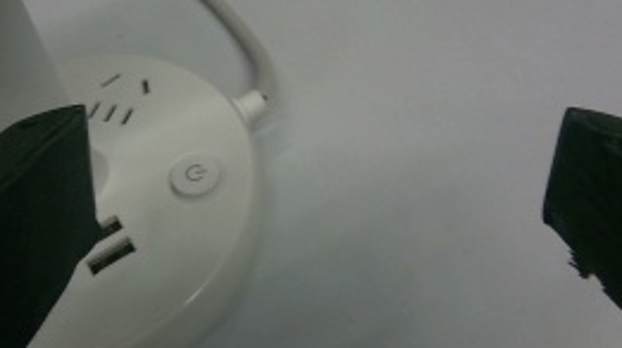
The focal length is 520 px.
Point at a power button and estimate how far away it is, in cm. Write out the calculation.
Pixel: (194, 175)
Edges: (170, 176), (220, 176)
Size in the image = 220 - 170 = 50 px
Actual size ~ 1.5 cm
Distance = focal length * actual size / size in the image = 520 * 1.5 / 50 = 15.6 cm
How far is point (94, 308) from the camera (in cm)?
13.6
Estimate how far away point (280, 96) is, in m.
0.220
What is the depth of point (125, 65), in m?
0.192
